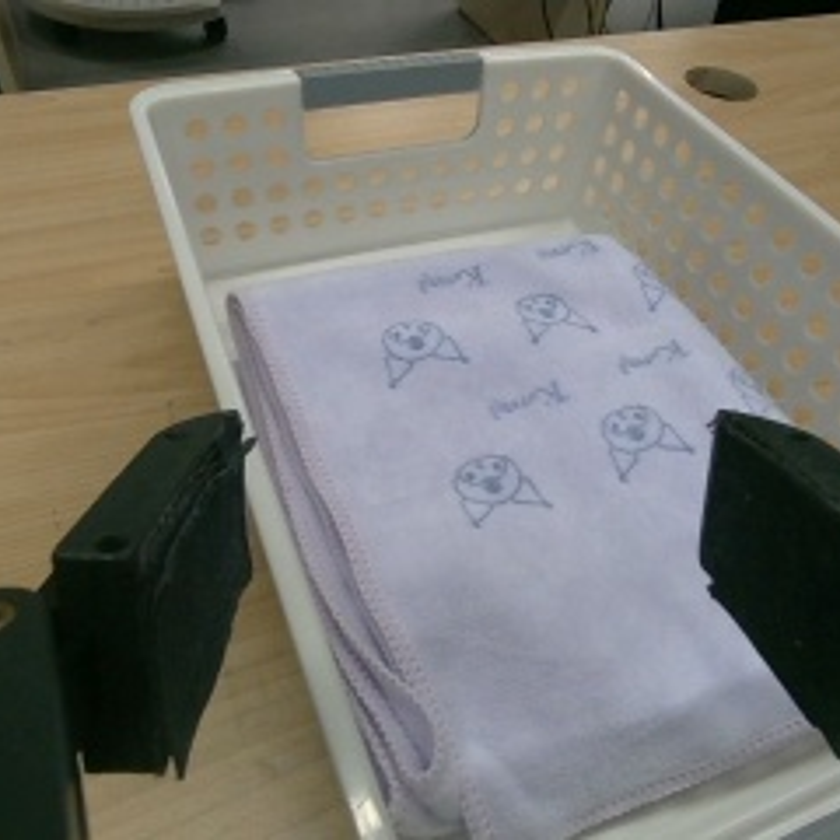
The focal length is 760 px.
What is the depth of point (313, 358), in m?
0.254
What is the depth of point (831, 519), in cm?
7.7
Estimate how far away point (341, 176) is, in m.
0.324
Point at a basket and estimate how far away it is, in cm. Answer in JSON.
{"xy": [589, 155], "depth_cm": 35.7}
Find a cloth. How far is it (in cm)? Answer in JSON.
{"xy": [491, 386], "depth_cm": 25.7}
